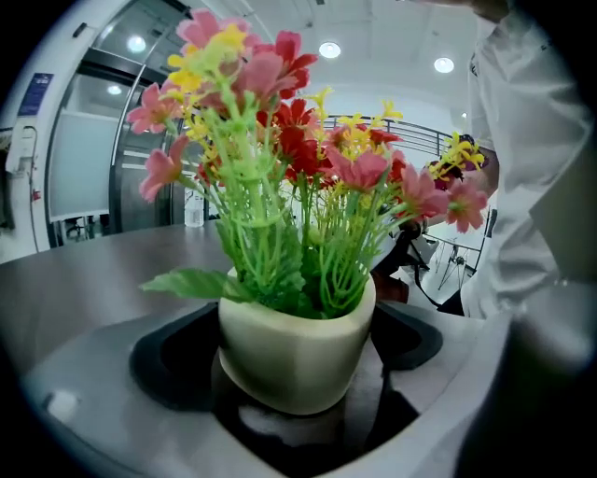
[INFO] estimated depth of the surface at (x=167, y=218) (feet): 5.9
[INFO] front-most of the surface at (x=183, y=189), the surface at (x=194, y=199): surface at (x=194, y=199)
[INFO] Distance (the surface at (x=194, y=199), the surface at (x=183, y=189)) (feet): 7.5
